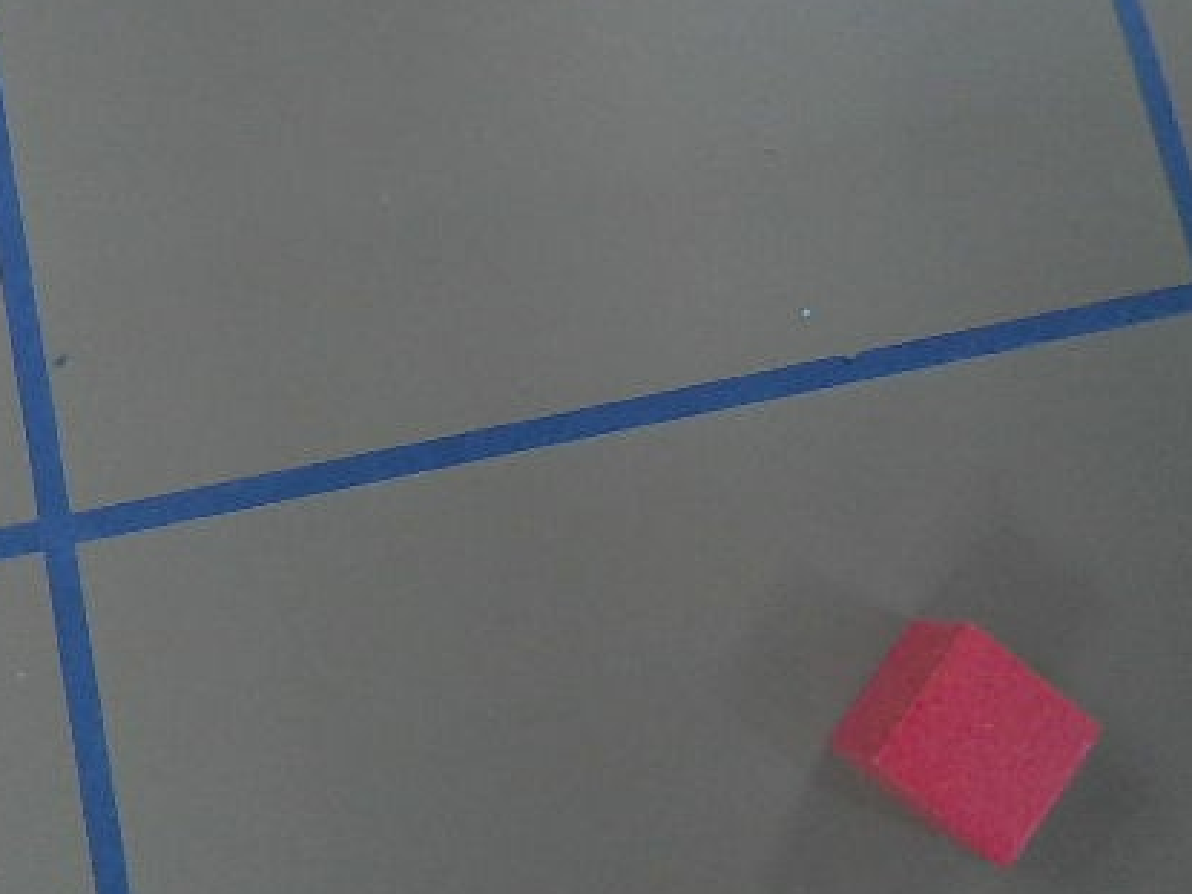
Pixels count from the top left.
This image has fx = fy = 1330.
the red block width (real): 6.1 cm.
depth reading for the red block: 36.8 cm.
